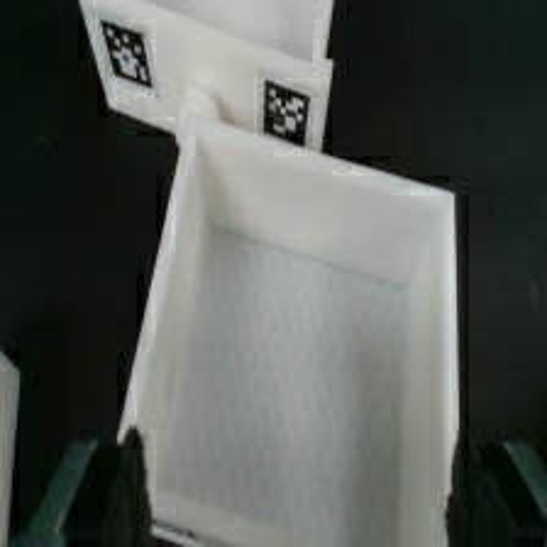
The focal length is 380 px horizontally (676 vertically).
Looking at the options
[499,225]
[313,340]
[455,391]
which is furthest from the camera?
[499,225]

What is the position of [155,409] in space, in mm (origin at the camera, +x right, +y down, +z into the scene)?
(-43, 28, 135)

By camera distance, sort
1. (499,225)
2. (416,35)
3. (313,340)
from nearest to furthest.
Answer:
(313,340) < (499,225) < (416,35)

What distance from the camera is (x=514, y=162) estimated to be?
0.674 ft

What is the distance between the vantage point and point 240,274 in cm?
17.9

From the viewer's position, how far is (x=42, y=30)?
0.216m

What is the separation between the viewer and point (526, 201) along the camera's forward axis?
19.9 centimetres

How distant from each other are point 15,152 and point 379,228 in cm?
17.8

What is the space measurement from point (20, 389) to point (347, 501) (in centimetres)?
13.8

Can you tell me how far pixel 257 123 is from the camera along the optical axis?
0.181m

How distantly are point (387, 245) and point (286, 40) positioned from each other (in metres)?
0.095

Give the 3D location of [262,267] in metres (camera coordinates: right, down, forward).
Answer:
(-0.007, 0.000, 0.181)

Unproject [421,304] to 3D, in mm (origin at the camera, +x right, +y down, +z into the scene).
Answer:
(60, 8, 160)

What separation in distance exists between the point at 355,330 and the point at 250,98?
7.6cm

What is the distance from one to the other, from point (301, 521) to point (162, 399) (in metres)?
0.060

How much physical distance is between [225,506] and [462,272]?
12.6cm

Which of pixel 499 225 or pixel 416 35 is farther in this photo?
pixel 416 35

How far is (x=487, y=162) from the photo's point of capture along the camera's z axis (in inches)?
8.06

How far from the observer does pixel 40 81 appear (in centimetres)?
20.6

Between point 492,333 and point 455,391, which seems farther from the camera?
point 492,333

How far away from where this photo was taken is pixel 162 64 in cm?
17.7

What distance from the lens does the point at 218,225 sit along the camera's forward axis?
183mm

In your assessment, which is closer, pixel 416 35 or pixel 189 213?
pixel 189 213
